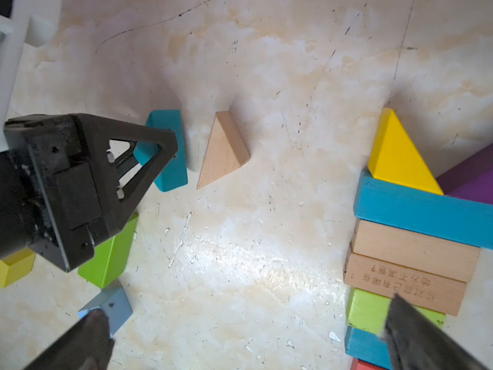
If you crop this photo a little at a time from the top edge, which of the bare wood block seen at (430, 254) or the yellow brick seen at (396, 162) gets cut off first?
The yellow brick.
Taking error as where the robot ended minus where it should be, in image x increasing rightward: if it should be at the bare wood block seen at (430, 254) but ended at the green brick seen at (103, 268), is the error negative or positive?
Negative.
If the green brick seen at (103, 268) were turned to face the yellow brick seen at (396, 162), would it be facing to the right or left in the photo?
Right.
